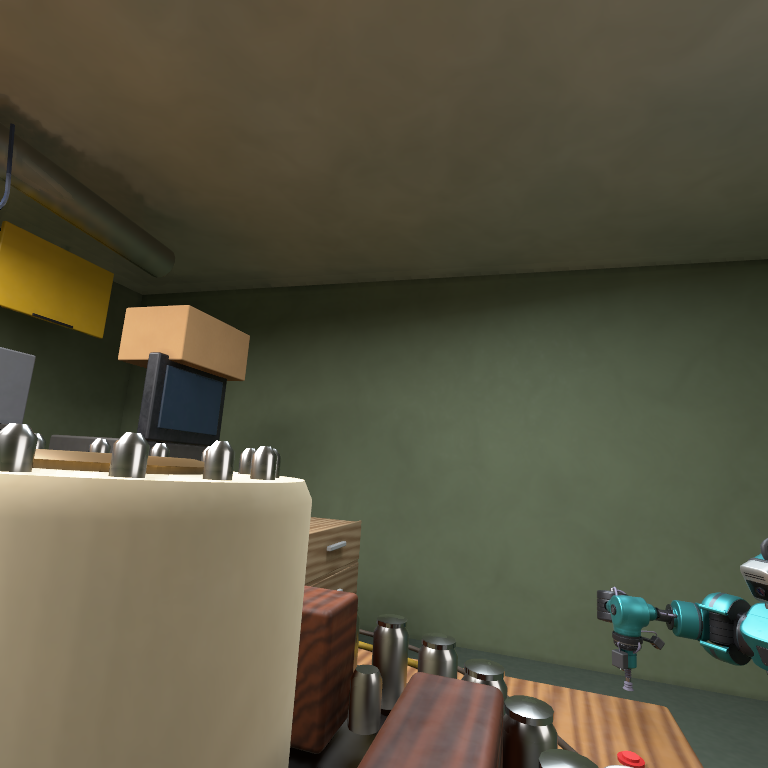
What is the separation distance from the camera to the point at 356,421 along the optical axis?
4.46 m

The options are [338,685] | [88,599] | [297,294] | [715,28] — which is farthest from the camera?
[297,294]

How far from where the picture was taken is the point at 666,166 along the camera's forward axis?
271.5cm

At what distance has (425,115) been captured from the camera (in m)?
2.45

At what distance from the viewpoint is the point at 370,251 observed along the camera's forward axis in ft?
13.23

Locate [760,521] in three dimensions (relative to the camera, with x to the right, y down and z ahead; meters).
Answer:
(2.720, 0.993, 3.407)

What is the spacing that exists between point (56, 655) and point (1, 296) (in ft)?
11.41

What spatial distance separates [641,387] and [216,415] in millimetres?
3244

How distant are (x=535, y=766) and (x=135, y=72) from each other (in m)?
2.99

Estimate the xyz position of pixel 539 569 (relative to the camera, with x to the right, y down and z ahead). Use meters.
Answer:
(1.242, 1.482, 3.767)

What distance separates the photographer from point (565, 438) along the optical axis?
3.89m

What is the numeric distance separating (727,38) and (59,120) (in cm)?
332.2

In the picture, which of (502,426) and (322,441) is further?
(322,441)

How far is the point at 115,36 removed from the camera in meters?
2.10

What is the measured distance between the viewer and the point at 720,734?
2732mm

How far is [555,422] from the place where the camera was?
3.94m

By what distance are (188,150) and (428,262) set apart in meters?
2.08

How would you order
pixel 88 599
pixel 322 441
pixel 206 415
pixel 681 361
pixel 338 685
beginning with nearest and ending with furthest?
pixel 88 599 → pixel 338 685 → pixel 206 415 → pixel 681 361 → pixel 322 441

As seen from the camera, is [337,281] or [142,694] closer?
[142,694]

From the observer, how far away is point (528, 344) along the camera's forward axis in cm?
412.5

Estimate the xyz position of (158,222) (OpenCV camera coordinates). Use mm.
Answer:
(-1803, -1291, 3771)

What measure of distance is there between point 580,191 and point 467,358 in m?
1.68

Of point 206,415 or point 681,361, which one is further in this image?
point 681,361
